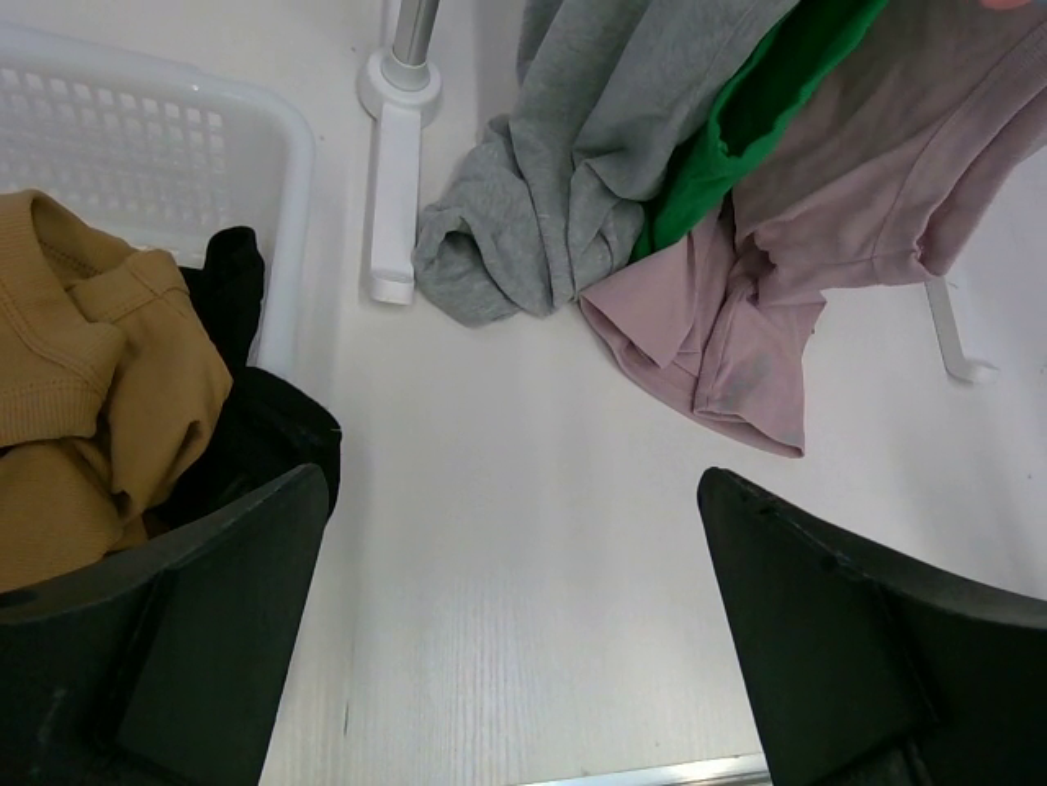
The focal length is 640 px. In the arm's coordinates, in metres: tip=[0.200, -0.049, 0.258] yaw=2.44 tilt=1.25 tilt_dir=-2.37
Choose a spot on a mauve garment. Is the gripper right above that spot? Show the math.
Mauve garment: pixel (877, 184)
Spot straight below the gripper: (395, 577)
Offset right in the picture ≈ 0.212 m
Offset up in the picture ≈ 0.191 m
Picture right, in the arm's axes = (cos(yaw), sin(yaw)) = (cos(2.44), sin(2.44)) = (-0.764, 0.645)
Picture up, in the arm's axes = (-sin(yaw), cos(yaw)) = (-0.645, -0.764)
Move = offset right × picture right + offset up × picture up = 0.212 × (-0.764, 0.645) + 0.191 × (-0.645, -0.764) = (-0.285, -0.009) m
Goal = tip + move = (0.200, -0.049) + (-0.285, -0.009) = (-0.085, -0.058) m
Distance to move = √((-0.285)² + (-0.009)²) = 0.285 m
Lined up (within 0.02 m)? 0.285 ≥ 0.02, so no
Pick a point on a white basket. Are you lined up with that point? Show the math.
White basket: pixel (166, 154)
Spot straight below the gripper: (395, 577)
Offset right in the picture ≈ -0.156 m
Offset up in the picture ≈ 0.218 m
Picture right, in the arm's axes = (cos(yaw), sin(yaw)) = (cos(2.44), sin(2.44)) = (-0.764, 0.645)
Picture up, in the arm's axes = (-sin(yaw), cos(yaw)) = (-0.645, -0.764)
Move = offset right × picture right + offset up × picture up = -0.156 × (-0.764, 0.645) + 0.218 × (-0.645, -0.764) = (-0.021, -0.267) m
Goal = tip + move = (0.200, -0.049) + (-0.021, -0.267) = (0.179, -0.316) m
Distance to move = √((-0.021)² + (-0.267)²) = 0.268 m
Lined up (within 0.02 m)? 0.268 ≥ 0.02, so no
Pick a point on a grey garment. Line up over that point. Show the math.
Grey garment: pixel (540, 216)
Spot straight below the gripper: (395, 577)
Offset right in the picture ≈ 0.075 m
Offset up in the picture ≈ 0.247 m
Picture right, in the arm's axes = (cos(yaw), sin(yaw)) = (cos(2.44), sin(2.44)) = (-0.764, 0.645)
Picture up, in the arm's axes = (-sin(yaw), cos(yaw)) = (-0.645, -0.764)
Move = offset right × picture right + offset up × picture up = 0.075 × (-0.764, 0.645) + 0.247 × (-0.645, -0.764) = (-0.217, -0.140) m
Goal = tip + move = (0.200, -0.049) + (-0.217, -0.140) = (-0.017, -0.189) m
Distance to move = √((-0.217)² + (-0.140)²) = 0.258 m
Lined up before moving (within 0.02 m)? 0.258 ≥ 0.02, so no
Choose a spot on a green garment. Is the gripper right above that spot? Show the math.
Green garment: pixel (779, 77)
Spot straight below the gripper: (395, 577)
Offset right in the picture ≈ 0.150 m
Offset up in the picture ≈ 0.236 m
Picture right, in the arm's axes = (cos(yaw), sin(yaw)) = (cos(2.44), sin(2.44)) = (-0.764, 0.645)
Picture up, in the arm's axes = (-sin(yaw), cos(yaw)) = (-0.645, -0.764)
Move = offset right × picture right + offset up × picture up = 0.150 × (-0.764, 0.645) + 0.236 × (-0.645, -0.764) = (-0.267, -0.084) m
Goal = tip + move = (0.200, -0.049) + (-0.267, -0.084) = (-0.067, -0.133) m
Distance to move = √((-0.267)² + (-0.084)²) = 0.280 m
Lined up (within 0.02 m)? 0.280 ≥ 0.02, so no
